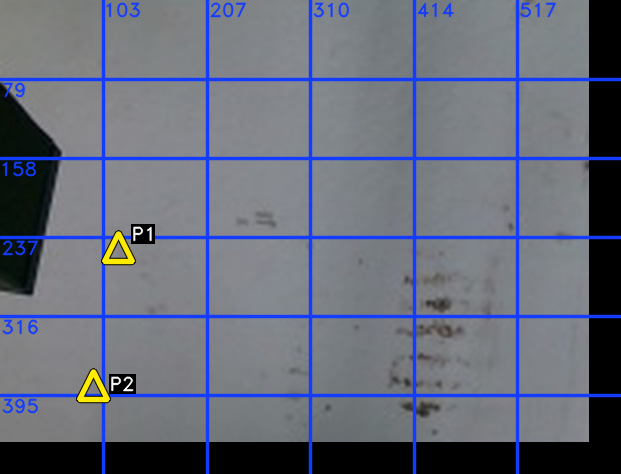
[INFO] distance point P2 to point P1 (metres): 0.06
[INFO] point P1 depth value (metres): 0.28
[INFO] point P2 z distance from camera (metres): 0.28
